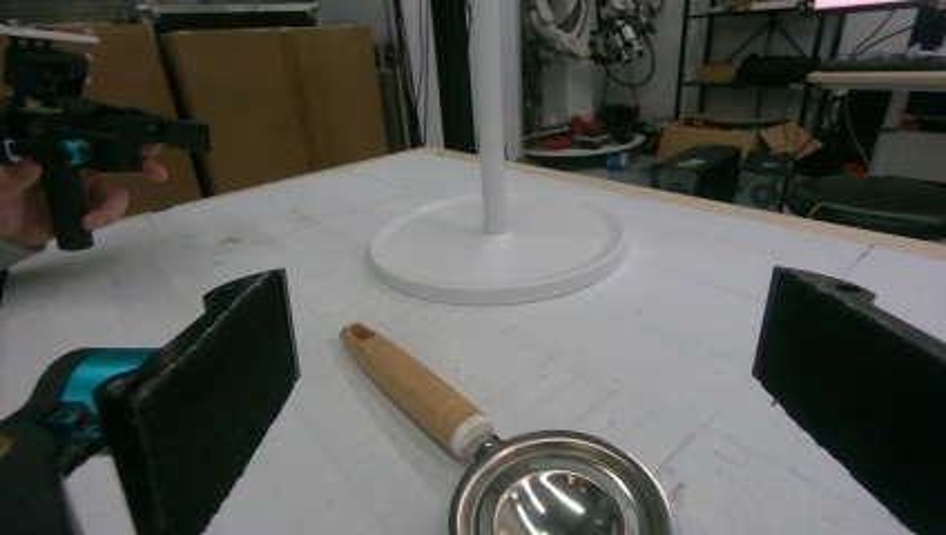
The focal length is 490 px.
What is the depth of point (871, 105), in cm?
236.6
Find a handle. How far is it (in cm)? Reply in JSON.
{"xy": [447, 417], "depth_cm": 19.8}
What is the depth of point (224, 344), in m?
0.07
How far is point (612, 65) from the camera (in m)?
3.48
